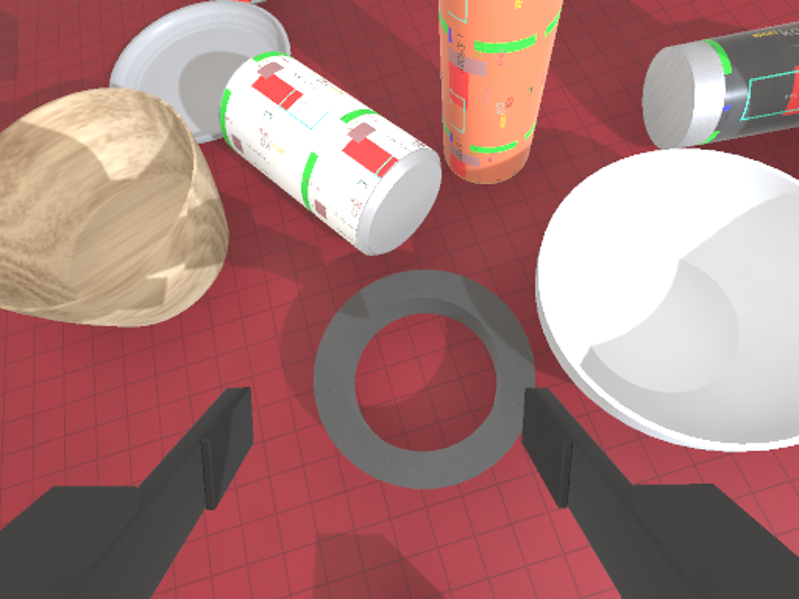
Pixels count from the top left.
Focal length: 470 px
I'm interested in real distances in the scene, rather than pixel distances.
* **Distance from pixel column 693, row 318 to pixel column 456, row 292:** 12.3 centimetres
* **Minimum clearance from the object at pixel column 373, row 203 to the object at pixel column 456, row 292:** 1.6 centimetres
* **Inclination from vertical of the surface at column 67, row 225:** 16 degrees
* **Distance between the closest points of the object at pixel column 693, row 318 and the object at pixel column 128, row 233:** 16.7 centimetres
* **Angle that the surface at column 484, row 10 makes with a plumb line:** 0 degrees
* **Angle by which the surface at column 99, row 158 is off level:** 76 degrees
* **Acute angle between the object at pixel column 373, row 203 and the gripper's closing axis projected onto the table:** 43 degrees
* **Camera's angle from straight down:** 22 degrees
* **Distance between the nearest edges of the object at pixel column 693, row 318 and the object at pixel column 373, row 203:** 6.7 centimetres
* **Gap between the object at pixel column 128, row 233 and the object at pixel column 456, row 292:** 8.0 centimetres
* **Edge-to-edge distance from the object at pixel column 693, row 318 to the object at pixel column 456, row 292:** 1.0 centimetres
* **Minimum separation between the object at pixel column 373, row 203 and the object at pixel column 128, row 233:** 1.8 centimetres
